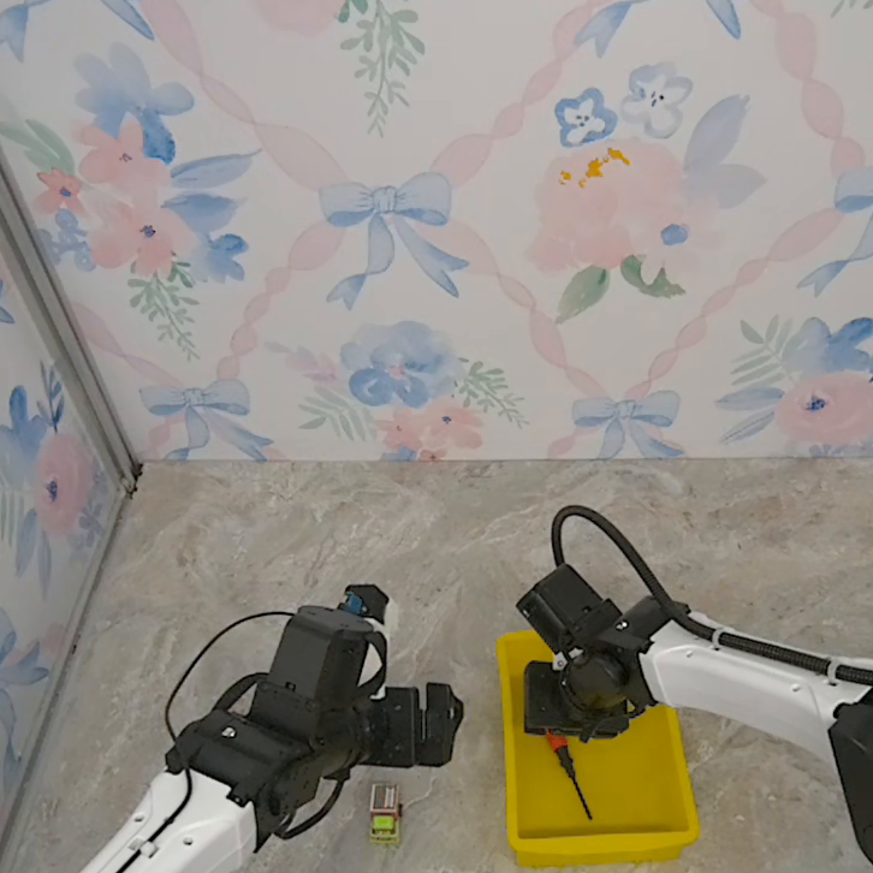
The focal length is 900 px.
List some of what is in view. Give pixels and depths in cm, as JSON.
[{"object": "small green grey toy", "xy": [386, 805], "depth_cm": 88.9}]
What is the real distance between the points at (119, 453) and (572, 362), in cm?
62.4
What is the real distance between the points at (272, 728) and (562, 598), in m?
0.274
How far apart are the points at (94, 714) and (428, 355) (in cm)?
57.4
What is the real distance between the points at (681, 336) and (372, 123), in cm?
43.5
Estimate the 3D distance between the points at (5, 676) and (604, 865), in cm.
66.9
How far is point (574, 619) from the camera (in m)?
0.769
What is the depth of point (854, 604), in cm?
108.5
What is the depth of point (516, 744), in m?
0.884
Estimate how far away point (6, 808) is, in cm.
97.5
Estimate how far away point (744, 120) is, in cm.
90.8
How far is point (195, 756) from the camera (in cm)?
56.8
